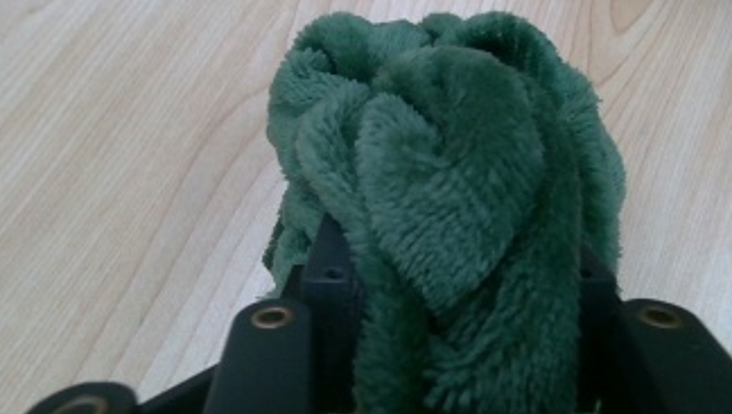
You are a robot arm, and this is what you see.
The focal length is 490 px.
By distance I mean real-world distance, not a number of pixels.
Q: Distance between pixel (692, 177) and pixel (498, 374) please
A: About 16.2 centimetres.
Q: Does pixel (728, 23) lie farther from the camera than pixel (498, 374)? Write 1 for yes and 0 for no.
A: 1
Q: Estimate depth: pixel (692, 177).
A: About 18.4 centimetres.
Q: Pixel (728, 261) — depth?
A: About 17.6 centimetres.
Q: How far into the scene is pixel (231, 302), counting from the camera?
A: About 17.8 centimetres.
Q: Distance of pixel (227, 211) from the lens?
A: About 18.6 centimetres.
